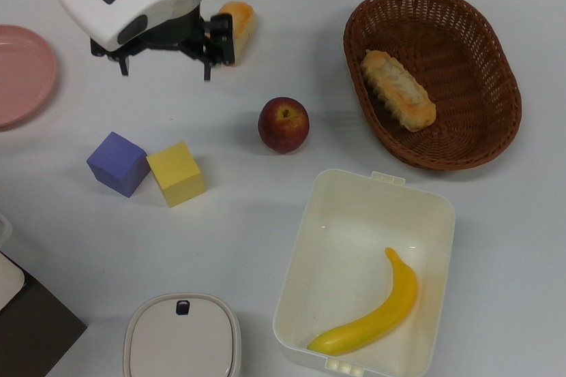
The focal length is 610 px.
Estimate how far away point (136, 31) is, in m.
0.520
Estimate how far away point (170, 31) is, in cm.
56.8
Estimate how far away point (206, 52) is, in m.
0.659
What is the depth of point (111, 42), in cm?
50.4
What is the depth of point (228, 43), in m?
0.636
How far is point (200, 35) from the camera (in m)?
0.623
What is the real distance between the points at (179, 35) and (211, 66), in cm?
11.0
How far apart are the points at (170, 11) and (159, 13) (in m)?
0.009
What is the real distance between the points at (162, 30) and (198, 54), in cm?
8.4
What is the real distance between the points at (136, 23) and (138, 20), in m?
0.003
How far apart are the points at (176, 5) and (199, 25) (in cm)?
9.1
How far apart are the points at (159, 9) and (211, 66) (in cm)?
18.1
